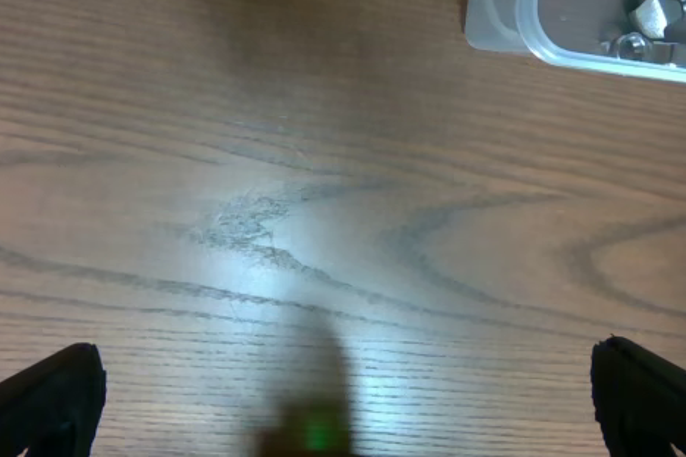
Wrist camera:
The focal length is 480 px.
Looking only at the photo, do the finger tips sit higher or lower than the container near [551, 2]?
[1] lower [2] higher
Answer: [1] lower
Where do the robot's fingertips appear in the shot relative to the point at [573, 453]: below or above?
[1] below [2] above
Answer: [2] above
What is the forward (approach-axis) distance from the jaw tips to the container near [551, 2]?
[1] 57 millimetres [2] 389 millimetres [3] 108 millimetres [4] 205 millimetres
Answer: [4] 205 millimetres
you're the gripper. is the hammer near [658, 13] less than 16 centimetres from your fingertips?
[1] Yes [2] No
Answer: [2] No
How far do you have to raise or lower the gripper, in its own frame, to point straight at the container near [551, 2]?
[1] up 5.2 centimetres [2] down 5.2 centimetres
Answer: [1] up 5.2 centimetres
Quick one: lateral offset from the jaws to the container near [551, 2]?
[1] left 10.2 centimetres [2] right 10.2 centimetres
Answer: [2] right 10.2 centimetres
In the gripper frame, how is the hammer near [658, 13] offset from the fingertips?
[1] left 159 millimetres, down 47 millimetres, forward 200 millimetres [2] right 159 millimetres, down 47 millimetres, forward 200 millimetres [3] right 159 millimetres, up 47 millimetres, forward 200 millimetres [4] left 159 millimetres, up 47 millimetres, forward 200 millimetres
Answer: [3] right 159 millimetres, up 47 millimetres, forward 200 millimetres
